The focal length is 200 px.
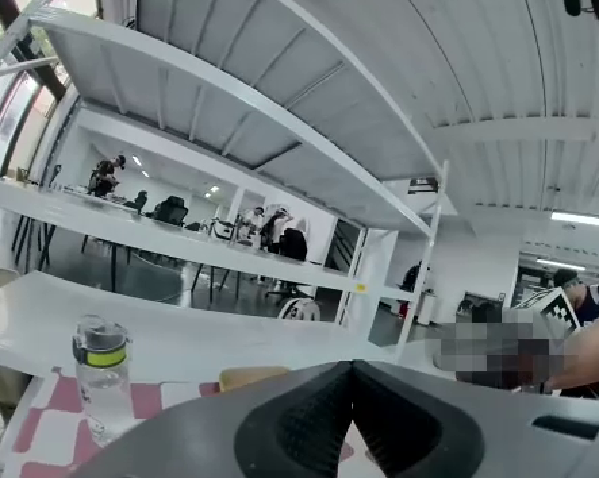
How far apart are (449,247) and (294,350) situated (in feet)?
14.809

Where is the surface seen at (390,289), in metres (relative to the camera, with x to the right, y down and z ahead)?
(0.433, 0.244, 0.900)

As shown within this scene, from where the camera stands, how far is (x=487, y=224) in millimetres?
2989

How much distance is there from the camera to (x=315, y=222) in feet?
13.574

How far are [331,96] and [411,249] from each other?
14.294ft

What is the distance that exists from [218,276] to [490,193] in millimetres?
4715

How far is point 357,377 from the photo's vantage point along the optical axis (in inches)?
3.46

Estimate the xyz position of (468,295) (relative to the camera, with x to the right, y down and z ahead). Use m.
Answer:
(3.532, 1.140, 3.267)

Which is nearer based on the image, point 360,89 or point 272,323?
point 360,89

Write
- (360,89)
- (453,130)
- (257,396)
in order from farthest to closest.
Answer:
(453,130) → (360,89) → (257,396)

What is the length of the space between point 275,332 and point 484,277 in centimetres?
453.5

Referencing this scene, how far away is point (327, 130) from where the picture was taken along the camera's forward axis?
121.9 cm

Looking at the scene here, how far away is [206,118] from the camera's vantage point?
2.355 feet

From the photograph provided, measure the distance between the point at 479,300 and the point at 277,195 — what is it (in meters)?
5.462

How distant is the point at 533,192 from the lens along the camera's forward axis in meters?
1.738

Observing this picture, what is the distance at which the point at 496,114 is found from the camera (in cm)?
126.2

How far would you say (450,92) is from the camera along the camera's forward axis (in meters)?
1.388

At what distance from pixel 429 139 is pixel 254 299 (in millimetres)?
3035

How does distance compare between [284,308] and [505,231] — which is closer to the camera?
[284,308]

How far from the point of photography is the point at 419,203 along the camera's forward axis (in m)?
3.735

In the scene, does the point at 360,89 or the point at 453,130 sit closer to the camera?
the point at 360,89

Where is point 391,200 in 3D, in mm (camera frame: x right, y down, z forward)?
(401, -182, 848)

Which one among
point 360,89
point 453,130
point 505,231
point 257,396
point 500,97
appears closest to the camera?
point 257,396
